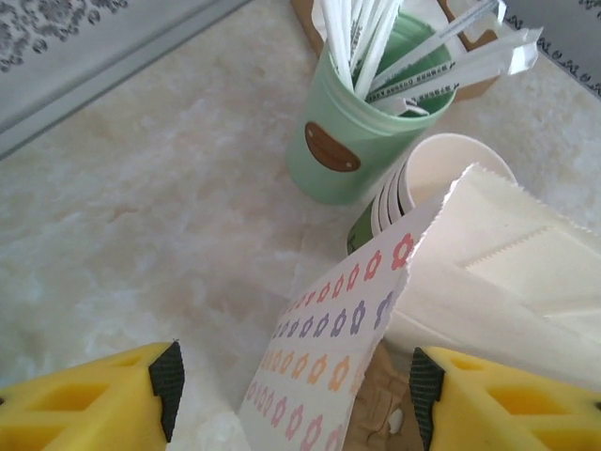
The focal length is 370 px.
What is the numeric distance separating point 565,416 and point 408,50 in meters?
0.31

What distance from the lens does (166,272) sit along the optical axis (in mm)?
340

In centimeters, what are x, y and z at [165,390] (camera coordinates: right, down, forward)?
(-3.2, 4.0, 9.1)

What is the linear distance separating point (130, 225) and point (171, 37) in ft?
0.79

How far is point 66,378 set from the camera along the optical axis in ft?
0.24

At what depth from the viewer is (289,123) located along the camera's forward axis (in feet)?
1.38

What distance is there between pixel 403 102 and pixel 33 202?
33.0cm

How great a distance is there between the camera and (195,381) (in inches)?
12.46

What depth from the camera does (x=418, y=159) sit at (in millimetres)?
255

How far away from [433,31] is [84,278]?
35.8 cm

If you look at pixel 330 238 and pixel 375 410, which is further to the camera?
pixel 330 238

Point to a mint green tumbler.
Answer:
[343,150]

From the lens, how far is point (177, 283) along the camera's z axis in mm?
339

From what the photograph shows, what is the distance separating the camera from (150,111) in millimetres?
389

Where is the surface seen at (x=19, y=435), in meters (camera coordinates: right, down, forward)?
(-0.045, 0.034, 0.060)

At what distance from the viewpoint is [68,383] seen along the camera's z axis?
7.2cm

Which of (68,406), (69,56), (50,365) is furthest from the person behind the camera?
(69,56)

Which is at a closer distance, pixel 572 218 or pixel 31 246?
pixel 31 246
